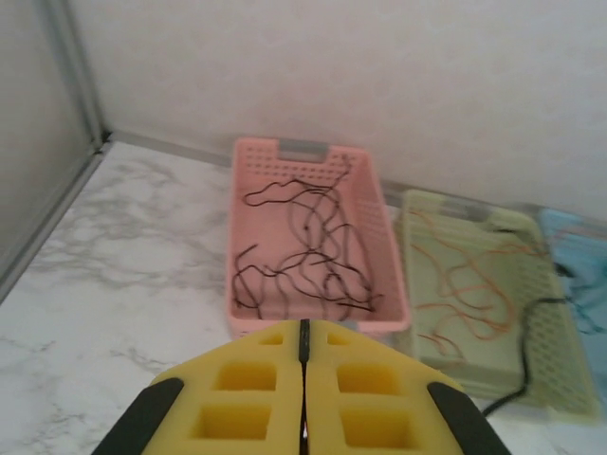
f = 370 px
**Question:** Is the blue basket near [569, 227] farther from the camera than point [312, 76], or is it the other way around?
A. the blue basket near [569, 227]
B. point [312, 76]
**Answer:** A. the blue basket near [569, 227]

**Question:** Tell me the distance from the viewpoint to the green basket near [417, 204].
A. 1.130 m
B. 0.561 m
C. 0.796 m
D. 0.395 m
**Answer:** B. 0.561 m

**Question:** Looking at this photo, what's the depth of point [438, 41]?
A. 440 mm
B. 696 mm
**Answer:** A. 440 mm

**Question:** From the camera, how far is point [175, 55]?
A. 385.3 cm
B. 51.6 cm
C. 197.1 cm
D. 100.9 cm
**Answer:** B. 51.6 cm

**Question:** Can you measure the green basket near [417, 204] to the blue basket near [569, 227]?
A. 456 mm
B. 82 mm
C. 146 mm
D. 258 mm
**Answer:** D. 258 mm

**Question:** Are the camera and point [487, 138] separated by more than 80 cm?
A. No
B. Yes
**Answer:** A. No

